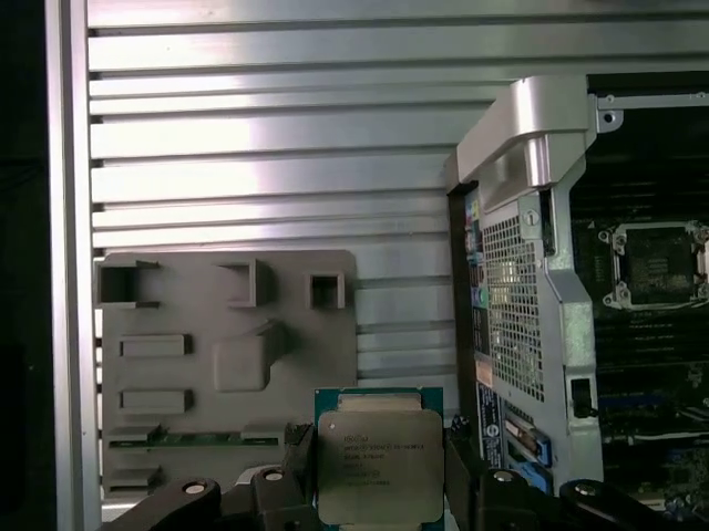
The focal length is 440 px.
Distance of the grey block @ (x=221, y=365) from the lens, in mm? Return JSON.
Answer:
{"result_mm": 239}
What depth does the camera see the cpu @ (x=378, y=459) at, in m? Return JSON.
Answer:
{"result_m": 0.149}
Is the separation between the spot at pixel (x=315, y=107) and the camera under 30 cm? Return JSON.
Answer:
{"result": false}
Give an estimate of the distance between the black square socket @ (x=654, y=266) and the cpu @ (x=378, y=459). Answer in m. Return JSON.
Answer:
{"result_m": 0.347}
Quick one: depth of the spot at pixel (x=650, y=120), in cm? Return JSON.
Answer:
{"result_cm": 24.6}
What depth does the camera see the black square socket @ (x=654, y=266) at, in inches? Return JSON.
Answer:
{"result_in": 14.8}
